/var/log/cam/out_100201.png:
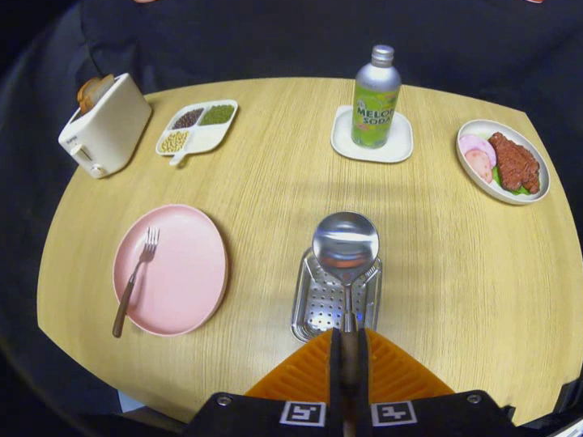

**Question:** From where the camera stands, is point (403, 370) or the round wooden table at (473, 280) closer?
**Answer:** Point (403, 370)

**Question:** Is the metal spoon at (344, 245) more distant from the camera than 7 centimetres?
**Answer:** Yes

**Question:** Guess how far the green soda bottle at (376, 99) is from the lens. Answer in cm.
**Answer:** 29.8 centimetres

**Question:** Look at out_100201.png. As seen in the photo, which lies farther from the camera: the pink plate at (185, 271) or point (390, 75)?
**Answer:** The pink plate at (185, 271)

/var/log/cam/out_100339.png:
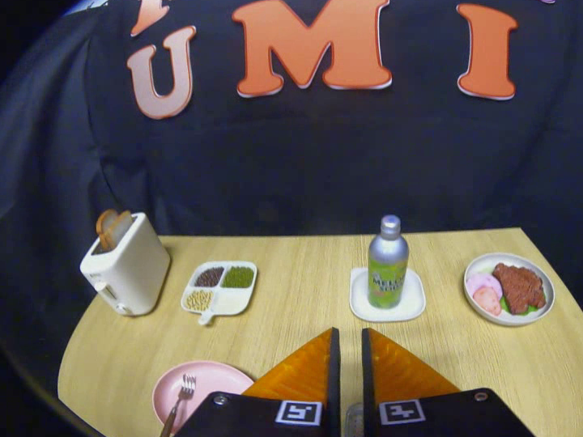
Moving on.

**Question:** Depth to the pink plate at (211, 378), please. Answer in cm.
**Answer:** 34.6 centimetres

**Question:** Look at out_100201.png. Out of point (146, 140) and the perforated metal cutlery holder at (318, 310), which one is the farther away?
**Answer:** Point (146, 140)

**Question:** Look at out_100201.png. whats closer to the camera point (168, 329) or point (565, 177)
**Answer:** Point (168, 329)

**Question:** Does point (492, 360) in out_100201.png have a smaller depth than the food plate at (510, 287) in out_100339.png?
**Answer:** Yes

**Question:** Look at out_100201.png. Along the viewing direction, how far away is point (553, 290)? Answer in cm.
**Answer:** 23.4 centimetres

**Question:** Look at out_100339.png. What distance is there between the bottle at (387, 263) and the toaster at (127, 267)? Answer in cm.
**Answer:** 49.0 centimetres

